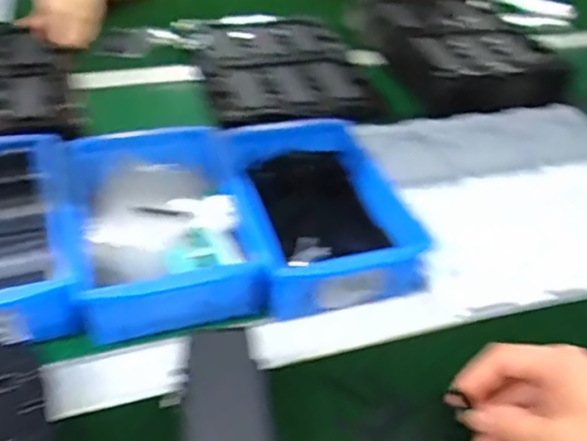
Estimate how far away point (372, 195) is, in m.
0.496
